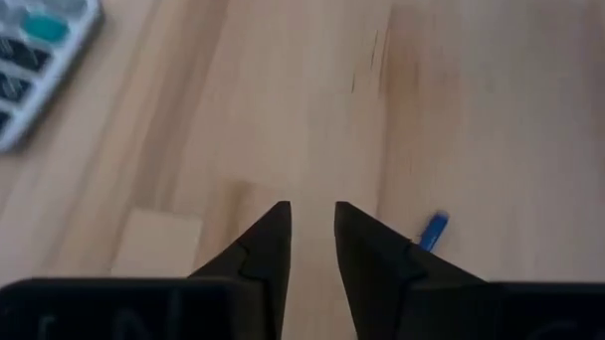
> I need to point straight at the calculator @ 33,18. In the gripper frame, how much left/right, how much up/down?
17.0 cm left, 7.3 cm up.
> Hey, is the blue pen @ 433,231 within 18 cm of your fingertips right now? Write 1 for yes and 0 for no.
1
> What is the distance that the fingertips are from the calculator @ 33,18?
Approximately 22.0 cm.
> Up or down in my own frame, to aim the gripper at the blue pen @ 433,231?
Down.
